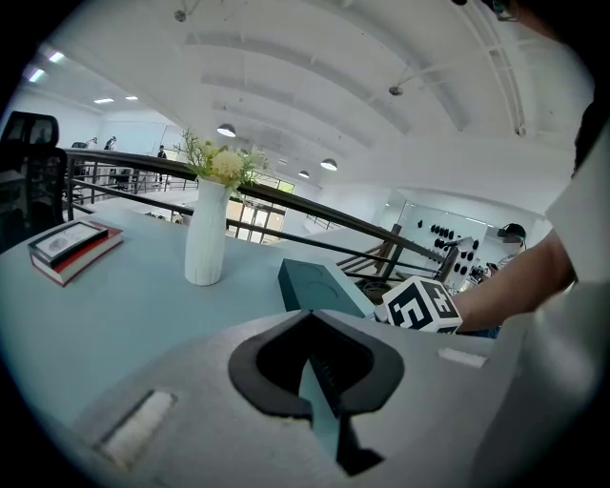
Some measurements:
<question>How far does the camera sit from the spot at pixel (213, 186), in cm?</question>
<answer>24.1 cm</answer>
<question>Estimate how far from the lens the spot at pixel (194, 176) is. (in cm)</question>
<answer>56.6 cm</answer>
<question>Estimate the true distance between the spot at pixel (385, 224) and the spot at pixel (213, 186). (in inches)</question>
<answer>227.2 in</answer>
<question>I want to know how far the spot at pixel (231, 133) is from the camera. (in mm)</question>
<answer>3009 mm</answer>
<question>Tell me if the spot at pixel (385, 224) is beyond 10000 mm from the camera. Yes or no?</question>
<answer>No</answer>
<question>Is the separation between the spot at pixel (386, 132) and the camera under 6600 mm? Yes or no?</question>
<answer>Yes</answer>
